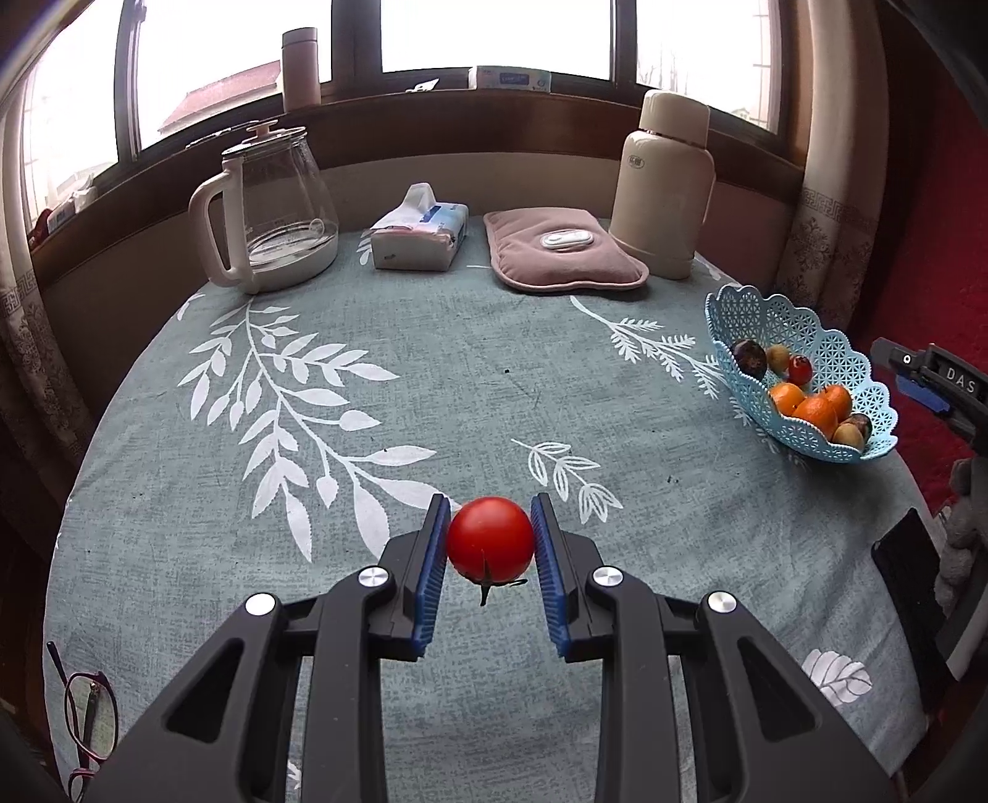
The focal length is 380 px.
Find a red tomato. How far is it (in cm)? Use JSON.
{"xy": [490, 539], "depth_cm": 10.0}
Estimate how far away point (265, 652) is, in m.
0.05
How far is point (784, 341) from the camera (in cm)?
30.7
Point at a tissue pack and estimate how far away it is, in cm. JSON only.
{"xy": [420, 231], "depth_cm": 38.2}
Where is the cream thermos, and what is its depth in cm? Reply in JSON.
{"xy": [664, 184], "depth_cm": 36.1}
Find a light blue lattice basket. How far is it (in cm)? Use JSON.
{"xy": [766, 315], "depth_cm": 31.1}
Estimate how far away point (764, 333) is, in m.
0.31
